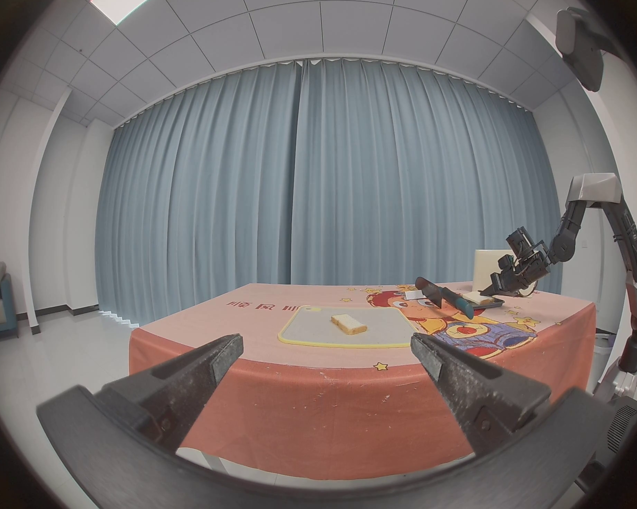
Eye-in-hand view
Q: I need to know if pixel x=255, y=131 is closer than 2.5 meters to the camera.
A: yes
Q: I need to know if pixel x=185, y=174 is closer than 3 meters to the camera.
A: yes
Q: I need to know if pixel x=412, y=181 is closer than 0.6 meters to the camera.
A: no
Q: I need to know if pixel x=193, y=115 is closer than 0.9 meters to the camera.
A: no
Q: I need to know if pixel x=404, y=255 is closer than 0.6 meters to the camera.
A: no
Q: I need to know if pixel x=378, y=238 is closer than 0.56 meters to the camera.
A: no
